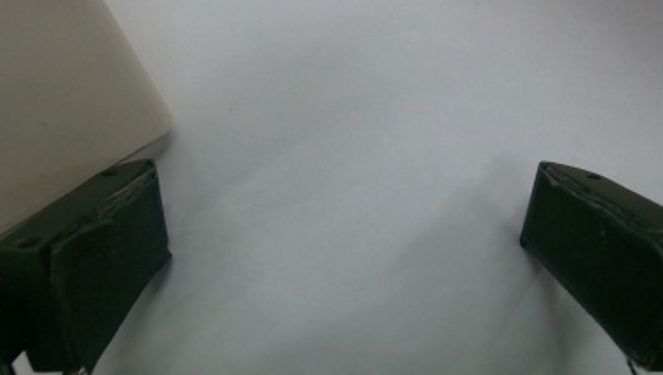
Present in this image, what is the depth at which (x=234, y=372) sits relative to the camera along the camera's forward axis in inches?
3.30

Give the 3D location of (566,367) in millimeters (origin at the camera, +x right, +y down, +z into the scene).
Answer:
(54, 42, 89)

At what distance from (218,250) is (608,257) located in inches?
3.15

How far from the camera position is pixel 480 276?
0.096 m

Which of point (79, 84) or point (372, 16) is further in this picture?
point (372, 16)

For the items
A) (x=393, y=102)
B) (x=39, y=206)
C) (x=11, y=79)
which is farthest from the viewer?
(x=393, y=102)

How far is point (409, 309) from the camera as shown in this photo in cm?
9.2

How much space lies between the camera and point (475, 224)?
101mm

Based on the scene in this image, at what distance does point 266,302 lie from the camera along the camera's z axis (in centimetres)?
9.0

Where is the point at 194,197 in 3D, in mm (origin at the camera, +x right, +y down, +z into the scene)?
(-37, 3, 100)

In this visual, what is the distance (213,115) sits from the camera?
0.361 ft

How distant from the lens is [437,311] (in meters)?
0.092

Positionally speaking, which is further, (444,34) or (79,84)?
(444,34)

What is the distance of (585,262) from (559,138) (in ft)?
0.193

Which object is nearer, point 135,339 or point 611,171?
point 135,339

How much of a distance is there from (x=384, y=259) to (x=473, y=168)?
3.7 cm

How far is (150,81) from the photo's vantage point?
11.3 cm

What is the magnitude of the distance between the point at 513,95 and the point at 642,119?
0.040 meters

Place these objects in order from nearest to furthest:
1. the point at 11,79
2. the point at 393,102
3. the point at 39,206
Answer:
the point at 11,79 < the point at 39,206 < the point at 393,102

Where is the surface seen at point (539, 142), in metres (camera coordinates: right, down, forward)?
(0.061, -0.013, 0.113)

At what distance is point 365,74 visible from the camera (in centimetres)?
11.9

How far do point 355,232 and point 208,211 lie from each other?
3.9cm

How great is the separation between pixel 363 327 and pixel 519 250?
0.149 ft
